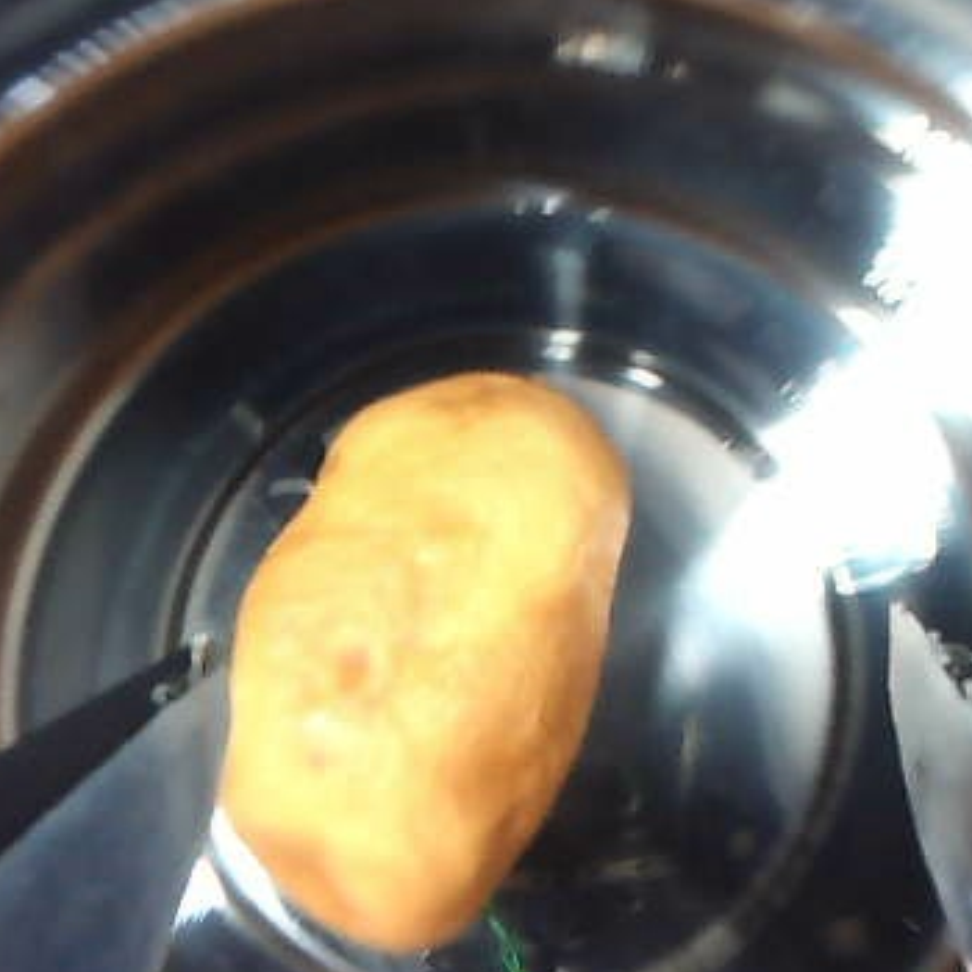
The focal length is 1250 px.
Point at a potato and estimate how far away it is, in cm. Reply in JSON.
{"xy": [420, 640], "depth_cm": 18.2}
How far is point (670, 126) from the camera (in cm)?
21.3
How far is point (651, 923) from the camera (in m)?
0.239
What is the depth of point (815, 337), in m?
0.240
